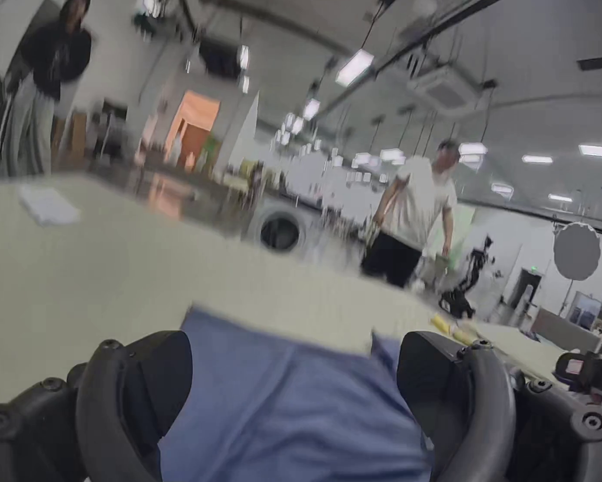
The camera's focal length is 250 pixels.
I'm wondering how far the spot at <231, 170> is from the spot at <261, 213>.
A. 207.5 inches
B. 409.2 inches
A
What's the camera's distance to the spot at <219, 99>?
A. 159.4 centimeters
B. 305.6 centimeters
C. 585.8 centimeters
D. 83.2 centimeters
C
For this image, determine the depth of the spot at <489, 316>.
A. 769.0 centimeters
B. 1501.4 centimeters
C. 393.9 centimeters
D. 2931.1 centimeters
C
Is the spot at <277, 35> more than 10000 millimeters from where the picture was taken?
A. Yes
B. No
B
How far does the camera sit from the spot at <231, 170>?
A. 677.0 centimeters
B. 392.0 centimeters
A
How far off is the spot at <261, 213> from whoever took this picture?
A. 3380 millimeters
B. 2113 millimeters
B
